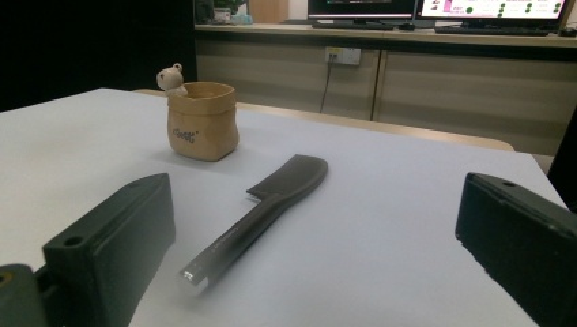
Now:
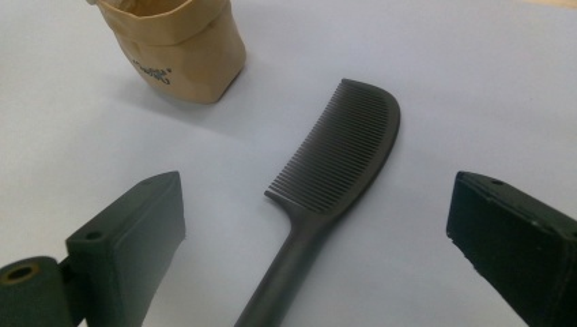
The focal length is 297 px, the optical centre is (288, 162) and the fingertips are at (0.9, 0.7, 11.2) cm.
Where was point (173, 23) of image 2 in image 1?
[210, 103]
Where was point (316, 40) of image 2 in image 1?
[280, 141]
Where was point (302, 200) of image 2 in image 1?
[268, 190]
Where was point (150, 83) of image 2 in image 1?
[176, 149]
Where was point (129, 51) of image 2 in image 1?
[175, 122]
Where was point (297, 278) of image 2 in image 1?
[262, 221]
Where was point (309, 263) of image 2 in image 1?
[271, 217]
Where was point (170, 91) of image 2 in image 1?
[191, 150]
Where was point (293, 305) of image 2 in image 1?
[259, 241]
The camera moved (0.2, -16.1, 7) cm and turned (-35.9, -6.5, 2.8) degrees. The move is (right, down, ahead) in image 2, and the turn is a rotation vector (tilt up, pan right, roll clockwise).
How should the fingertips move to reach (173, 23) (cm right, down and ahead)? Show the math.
In image 1: (210, 103)
Lens distortion: small
Without the rotation = (210, 103) rotated by (35.9, 6.5, -2.8) degrees = (212, -145)
Disparity in y = -145 - 23 = -168 px
Pixels from centre = -145 - 162 = -307 px
Depth = (focal length * move down - pixels from centre * move ahead) / disparity = (297 * (-16.1) - (-307) * 7) / (-168) = (-4781.7 - (-2149)) / (-168) = -2632.7 / (-168) = 15.7 cm
Right of the camera = (x - centre x) * depth / focal length = (173 - 288) * 15.7 / 297 = -6.1 cm
Down from the camera = (y - centre y) * depth / focal length = (23 - 162) * 15.7 / 297 = -7.3 cm
Offset = (right, down, depth) - fingertips = (-6.1, -7.3, 15.7) - (0.9, 0.7, 11.2) = (-7.0, -8.0, 4.5) cm
Would closing now pinch that exact spot? no
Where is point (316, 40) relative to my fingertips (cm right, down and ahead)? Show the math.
In image 1: (280, 141)
Lens distortion: small
Without the rotation = (280, 141) rotated by (35.9, 6.5, -2.8) degrees = (311, -88)
Disparity in y = -88 - 40 = -128 px
Pixels from centre = -88 - 162 = -250 px
Depth = (focal length * move down - pixels from centre * move ahead) / disparity = (297 * (-16.1) - (-250) * 7) / (-128) = (-4781.7 - (-1750)) / (-128) = -3031.7 / (-128) = 23.7 cm
Right of the camera ≈ 2.3 cm
Down from the camera ≈ -9.9 cm
Offset = (right, down, depth) - fingertips = (2.3, -9.9, 23.7) - (0.9, 0.7, 11.2) = (1.4, -10.6, 12.5) cm
Would closing now pinch that exact spot? no
